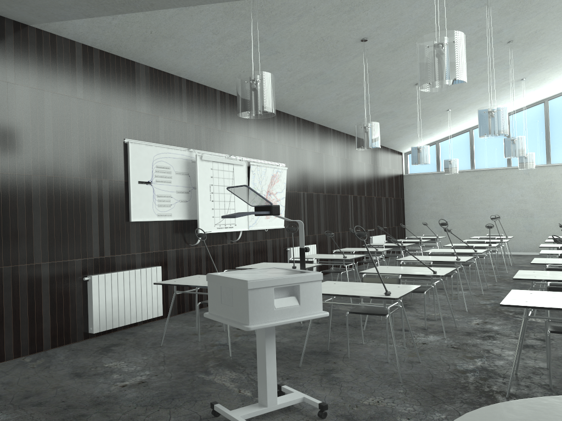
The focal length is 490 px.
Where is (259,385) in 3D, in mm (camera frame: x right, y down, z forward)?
(-137, 1134, 3147)

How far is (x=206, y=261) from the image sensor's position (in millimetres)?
7042

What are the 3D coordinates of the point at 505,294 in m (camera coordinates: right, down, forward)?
(3.42, 1.28, 7.42)

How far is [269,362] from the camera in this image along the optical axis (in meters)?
3.09

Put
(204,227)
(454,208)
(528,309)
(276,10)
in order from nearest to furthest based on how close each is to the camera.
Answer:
(528,309), (276,10), (204,227), (454,208)

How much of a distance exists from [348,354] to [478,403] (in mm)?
1320

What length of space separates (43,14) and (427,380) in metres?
4.59

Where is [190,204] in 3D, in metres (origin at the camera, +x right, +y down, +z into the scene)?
(-1.25, -0.08, 6.72)

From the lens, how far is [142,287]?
5885 mm

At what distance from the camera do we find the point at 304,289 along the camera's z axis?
300cm

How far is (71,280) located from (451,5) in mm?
6200

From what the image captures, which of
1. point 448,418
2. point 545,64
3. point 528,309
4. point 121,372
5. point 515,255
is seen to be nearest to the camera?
point 448,418

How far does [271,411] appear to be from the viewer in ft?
10.7

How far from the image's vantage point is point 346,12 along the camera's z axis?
6.35m

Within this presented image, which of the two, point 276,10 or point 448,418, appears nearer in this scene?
point 448,418

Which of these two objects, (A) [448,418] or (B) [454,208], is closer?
(A) [448,418]

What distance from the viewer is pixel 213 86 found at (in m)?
7.33

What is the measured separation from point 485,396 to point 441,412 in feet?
1.50

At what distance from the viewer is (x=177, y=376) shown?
4.00 m

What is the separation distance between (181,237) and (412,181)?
10621 millimetres

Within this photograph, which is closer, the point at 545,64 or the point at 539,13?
the point at 539,13

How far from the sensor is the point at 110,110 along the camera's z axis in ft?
18.6

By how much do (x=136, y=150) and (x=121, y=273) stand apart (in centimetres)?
150
